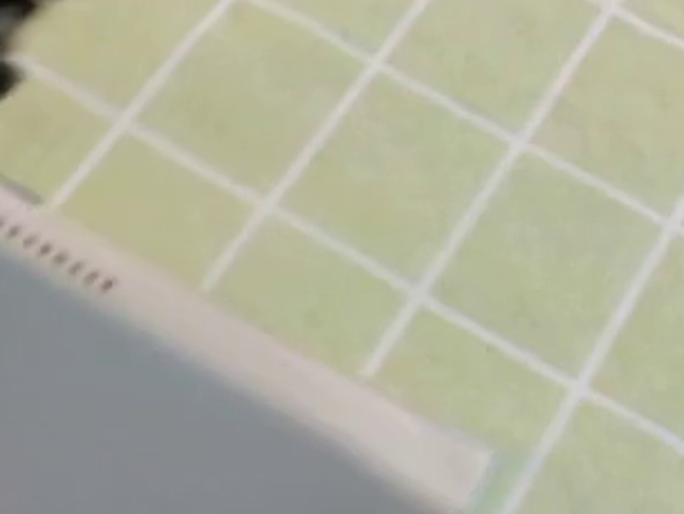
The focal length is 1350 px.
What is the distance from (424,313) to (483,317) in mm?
14

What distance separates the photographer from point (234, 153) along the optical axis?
354mm

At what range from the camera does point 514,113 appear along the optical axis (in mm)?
368

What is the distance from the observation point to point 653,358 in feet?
1.088

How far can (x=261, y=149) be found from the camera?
0.355m

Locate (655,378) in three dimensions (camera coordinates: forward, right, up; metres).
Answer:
(0.329, 0.076, -0.029)

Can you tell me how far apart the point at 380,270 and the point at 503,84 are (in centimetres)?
7.0

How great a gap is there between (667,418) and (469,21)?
127 millimetres

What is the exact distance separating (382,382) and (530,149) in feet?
0.267

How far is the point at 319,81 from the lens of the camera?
1.207ft

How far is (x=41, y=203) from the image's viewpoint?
0.340 metres

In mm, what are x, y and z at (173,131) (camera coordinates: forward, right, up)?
(356, -44, 33)

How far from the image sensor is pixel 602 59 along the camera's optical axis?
380mm

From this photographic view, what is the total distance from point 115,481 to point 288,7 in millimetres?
156

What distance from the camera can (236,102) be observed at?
0.362 m

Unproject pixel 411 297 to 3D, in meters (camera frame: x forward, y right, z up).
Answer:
(0.335, 0.017, -0.010)

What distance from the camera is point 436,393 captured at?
0.322m
